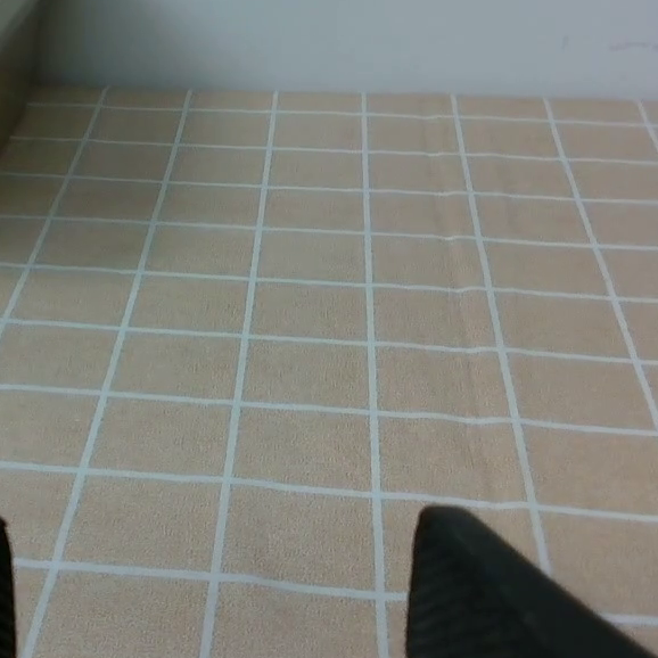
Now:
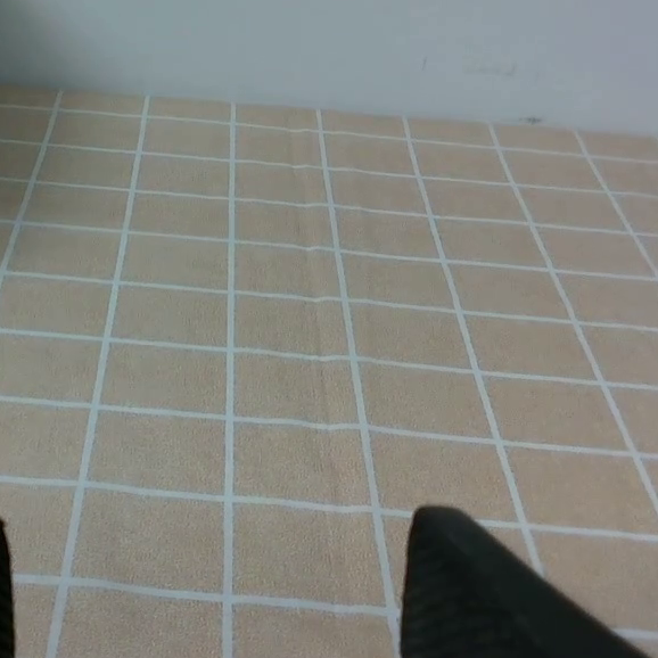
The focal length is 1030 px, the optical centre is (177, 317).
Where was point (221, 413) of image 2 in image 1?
[364, 408]
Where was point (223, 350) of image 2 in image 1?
[364, 344]
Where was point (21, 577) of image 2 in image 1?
[171, 572]
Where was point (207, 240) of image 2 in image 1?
[343, 234]
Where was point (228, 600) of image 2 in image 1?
[380, 598]
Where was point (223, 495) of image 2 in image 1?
[371, 491]
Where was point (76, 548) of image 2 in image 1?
[225, 544]
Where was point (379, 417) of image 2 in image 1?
[532, 409]
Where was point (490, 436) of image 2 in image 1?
[652, 428]
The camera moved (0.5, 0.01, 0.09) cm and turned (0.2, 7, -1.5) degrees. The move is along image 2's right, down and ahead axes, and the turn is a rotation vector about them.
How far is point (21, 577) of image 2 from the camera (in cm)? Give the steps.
Same point in image 1: (171, 572)
Lens distortion: small
With the camera's turn undone = (171, 572) rotated by (-0.2, -7, 1.5) degrees = (38, 576)
Shift in x = 38 - 21 = 17 px
Pixels from centre = 38 - 177 = -139 px
Depth = (focal length * move right - pixels from centre * move ahead) / shift = (1030 * 0.5 - (-139) * 0.09) / 17 = (515 - (-12.51)) / 17 = 527.51 / 17 = 31.0 cm
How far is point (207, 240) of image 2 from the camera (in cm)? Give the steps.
Same point in image 1: (343, 234)
Lens distortion: small
With the camera's turn undone = (343, 234) rotated by (-0.2, -7, 1.5) degrees = (218, 241)
Shift in x = 218 - 207 = 11 px
Pixels from centre = 218 - 177 = 41 px
Depth = (focal length * move right - pixels from centre * move ahead) / shift = (1030 * 0.5 - 41 * 0.09) / 11 = (515 - 3.69) / 11 = 511.31 / 11 = 46.5 cm
